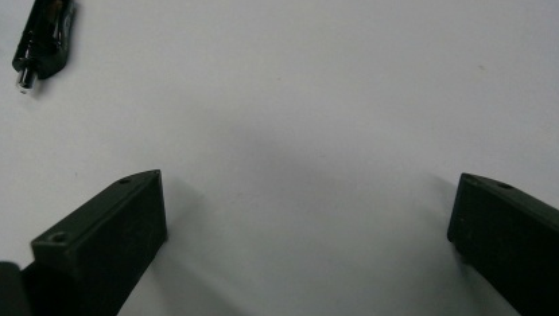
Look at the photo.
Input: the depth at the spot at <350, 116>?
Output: 116mm
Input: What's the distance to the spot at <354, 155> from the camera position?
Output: 109mm
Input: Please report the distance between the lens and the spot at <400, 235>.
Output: 96mm
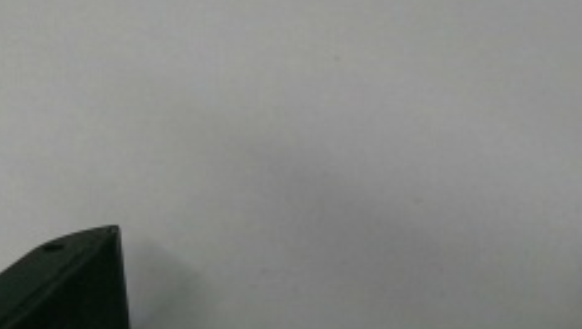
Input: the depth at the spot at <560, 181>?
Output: 106mm
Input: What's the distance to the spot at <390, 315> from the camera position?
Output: 95mm
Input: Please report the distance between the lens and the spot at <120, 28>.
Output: 135mm
